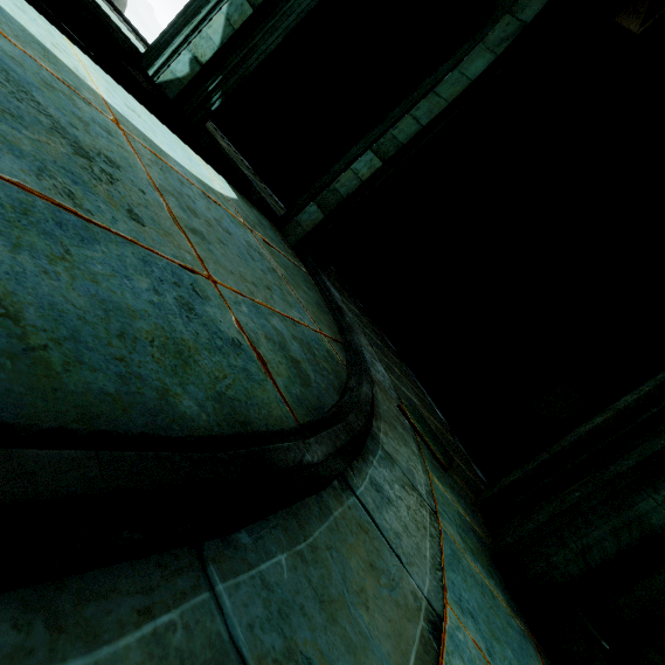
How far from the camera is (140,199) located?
2.17 metres

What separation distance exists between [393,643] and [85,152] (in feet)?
8.35

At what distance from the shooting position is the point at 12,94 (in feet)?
5.78

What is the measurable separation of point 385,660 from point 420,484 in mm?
1623

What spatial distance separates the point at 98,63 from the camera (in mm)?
5775

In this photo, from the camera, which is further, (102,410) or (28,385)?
(102,410)

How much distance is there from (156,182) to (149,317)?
5.36 ft

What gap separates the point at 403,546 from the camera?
1.67m

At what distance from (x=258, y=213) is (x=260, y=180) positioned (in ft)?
14.9

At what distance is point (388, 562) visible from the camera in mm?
1456

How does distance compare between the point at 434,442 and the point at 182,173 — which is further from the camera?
the point at 434,442

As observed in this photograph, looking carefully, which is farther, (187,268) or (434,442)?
(434,442)

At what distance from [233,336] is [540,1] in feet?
21.5

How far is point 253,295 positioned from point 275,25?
20.0 feet

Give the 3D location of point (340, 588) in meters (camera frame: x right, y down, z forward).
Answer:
(0.03, 0.77, 1.11)

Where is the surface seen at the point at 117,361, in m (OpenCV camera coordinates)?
(-0.63, 0.09, 1.11)

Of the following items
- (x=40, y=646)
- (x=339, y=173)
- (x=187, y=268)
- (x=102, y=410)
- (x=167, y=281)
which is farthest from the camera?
(x=339, y=173)

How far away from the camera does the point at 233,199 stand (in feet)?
15.7

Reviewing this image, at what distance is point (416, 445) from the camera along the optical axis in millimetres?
3372

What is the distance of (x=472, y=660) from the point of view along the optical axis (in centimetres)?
146

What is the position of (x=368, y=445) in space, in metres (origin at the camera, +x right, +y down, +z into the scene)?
(0.22, 0.69, 2.25)

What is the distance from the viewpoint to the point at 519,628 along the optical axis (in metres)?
2.22

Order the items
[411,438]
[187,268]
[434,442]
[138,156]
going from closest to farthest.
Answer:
[187,268]
[138,156]
[411,438]
[434,442]
